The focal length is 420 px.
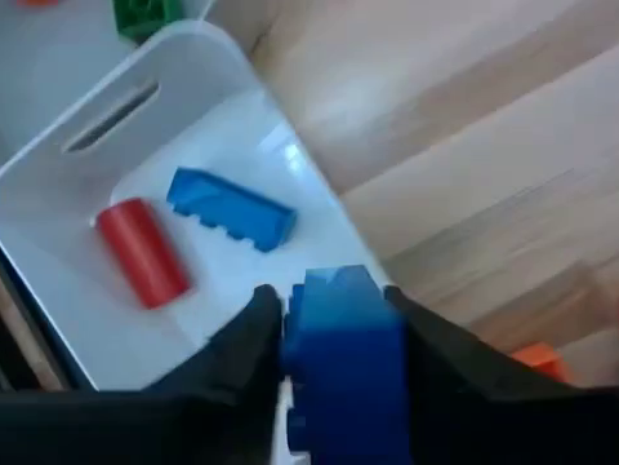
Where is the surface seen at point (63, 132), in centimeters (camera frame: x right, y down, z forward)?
(-10.9, -4.5, 18.0)

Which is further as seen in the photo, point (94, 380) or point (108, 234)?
point (108, 234)

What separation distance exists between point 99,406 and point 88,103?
17.2 centimetres

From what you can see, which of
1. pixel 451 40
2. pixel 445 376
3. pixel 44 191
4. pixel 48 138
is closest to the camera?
pixel 445 376

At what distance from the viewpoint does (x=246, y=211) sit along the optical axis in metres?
0.212

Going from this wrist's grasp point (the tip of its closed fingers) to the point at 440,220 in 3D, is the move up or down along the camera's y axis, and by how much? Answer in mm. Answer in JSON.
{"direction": "up", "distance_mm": 27}

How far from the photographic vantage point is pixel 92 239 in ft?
0.743

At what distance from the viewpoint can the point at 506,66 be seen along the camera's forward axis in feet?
0.725

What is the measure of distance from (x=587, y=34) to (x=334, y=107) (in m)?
0.130

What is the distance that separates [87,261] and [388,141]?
0.175 metres

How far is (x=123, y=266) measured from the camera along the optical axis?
232 millimetres

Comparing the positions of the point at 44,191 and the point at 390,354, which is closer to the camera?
the point at 390,354

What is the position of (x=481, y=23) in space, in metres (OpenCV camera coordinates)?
(0.089, -0.108, 0.220)

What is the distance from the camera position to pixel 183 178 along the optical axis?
0.214 metres

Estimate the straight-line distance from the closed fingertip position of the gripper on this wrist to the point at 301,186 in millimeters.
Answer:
139

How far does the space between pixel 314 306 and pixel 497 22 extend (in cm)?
20.2

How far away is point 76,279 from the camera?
7.94 inches

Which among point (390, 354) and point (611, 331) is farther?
point (611, 331)

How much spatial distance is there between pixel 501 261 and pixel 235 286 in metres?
0.152

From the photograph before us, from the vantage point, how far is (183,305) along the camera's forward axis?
25.4 cm

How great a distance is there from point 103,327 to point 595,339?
0.850ft

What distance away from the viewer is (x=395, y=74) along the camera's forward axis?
0.228 metres

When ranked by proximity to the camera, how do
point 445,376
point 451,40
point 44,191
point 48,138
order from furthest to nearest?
point 451,40
point 44,191
point 48,138
point 445,376

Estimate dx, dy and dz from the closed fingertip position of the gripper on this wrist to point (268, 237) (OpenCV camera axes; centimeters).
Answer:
(-2.6, -1.8, 10.3)

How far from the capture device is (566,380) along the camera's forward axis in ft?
0.776

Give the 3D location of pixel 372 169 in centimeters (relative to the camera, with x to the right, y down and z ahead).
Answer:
(3.4, -3.5, 23.6)

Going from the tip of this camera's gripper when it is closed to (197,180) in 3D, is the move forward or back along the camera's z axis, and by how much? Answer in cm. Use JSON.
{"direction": "forward", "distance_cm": 10.3}
